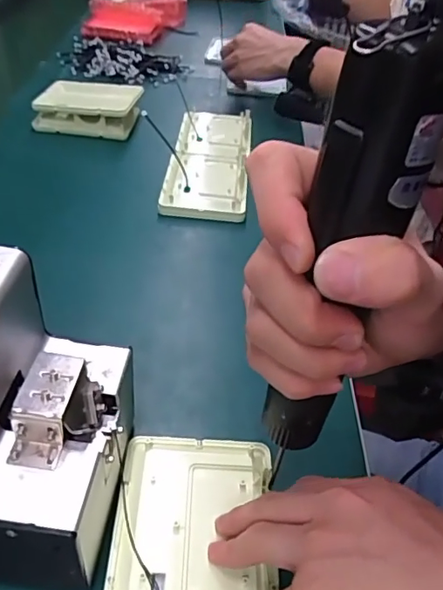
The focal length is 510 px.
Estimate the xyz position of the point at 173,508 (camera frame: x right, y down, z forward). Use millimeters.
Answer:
(-30, 133, 303)

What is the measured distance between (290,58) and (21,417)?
655 mm

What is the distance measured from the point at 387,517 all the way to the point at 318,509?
35 millimetres

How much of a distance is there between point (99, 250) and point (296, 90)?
1.269ft

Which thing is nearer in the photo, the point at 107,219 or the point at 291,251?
the point at 291,251

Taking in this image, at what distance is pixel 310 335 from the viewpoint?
0.208 metres

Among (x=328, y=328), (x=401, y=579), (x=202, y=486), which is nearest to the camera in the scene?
(x=401, y=579)

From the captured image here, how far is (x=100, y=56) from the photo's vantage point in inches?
35.28

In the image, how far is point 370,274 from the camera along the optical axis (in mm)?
184

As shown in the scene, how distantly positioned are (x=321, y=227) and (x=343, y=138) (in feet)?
0.109

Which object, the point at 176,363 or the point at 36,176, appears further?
the point at 36,176

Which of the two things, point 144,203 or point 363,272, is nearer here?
point 363,272

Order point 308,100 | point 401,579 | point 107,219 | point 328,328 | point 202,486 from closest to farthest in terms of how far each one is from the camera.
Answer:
point 401,579, point 328,328, point 202,486, point 107,219, point 308,100

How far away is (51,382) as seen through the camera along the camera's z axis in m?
0.265

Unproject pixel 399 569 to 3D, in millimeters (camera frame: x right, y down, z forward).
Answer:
(63, 98, 174)

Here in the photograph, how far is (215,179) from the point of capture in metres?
0.628

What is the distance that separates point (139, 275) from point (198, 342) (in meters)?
0.117

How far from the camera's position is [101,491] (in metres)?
0.282

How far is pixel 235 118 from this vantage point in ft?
2.482

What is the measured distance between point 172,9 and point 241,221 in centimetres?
81.6

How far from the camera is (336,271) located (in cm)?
18.6

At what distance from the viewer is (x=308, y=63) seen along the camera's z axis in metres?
0.736

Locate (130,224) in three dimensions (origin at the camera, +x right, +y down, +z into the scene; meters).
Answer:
(-0.106, -0.076, 0.597)
